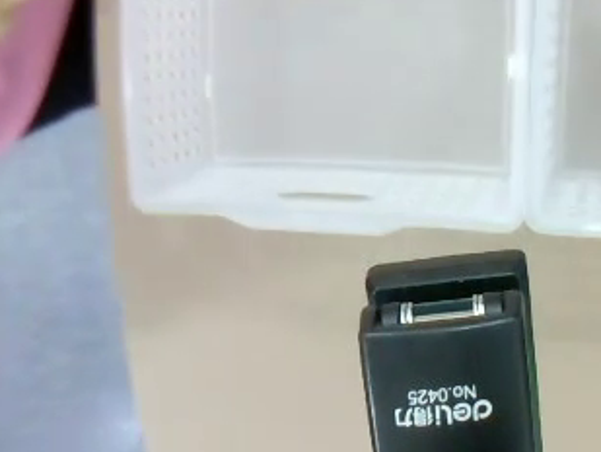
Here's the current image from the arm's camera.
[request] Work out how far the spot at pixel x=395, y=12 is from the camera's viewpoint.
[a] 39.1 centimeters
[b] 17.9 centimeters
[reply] [a] 39.1 centimeters
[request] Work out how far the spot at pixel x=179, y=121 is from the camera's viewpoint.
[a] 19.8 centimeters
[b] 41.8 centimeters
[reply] [b] 41.8 centimeters
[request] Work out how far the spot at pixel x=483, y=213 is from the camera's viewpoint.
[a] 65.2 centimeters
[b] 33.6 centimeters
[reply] [b] 33.6 centimeters
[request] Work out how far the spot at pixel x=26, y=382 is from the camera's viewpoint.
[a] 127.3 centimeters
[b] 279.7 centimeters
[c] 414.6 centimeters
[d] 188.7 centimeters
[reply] [d] 188.7 centimeters
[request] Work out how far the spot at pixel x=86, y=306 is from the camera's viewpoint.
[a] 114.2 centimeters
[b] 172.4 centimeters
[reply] [b] 172.4 centimeters
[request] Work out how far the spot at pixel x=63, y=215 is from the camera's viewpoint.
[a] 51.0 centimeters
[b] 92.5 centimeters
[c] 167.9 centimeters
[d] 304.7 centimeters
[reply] [c] 167.9 centimeters
